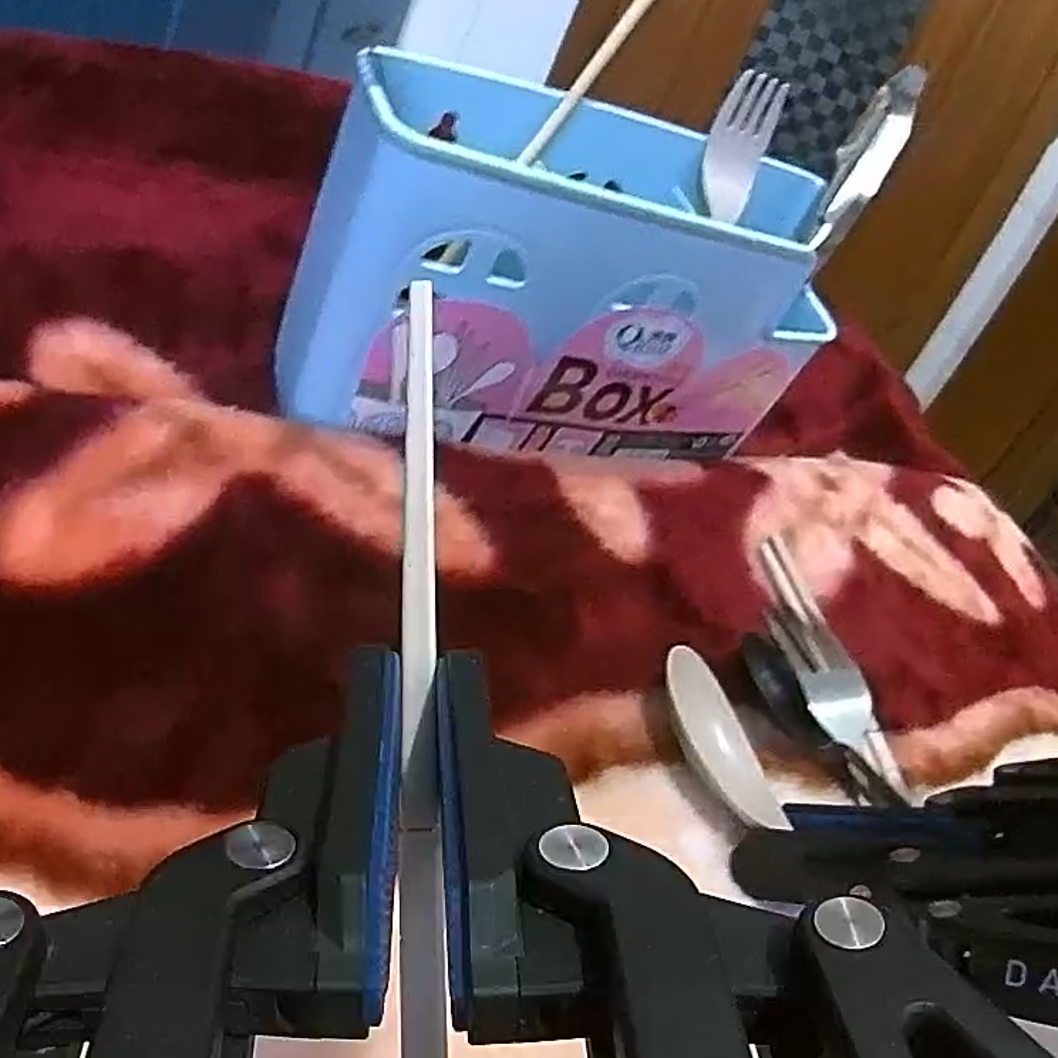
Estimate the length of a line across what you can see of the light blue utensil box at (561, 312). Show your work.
Real size ≈ 12.1 cm
Edge pixels: (529, 449), (610, 106)
Size in pixels = √((610 − 529)² + (449 − 106)²) = 352 px
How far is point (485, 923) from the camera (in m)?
0.071
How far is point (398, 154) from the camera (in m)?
0.216
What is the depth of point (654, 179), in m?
0.299
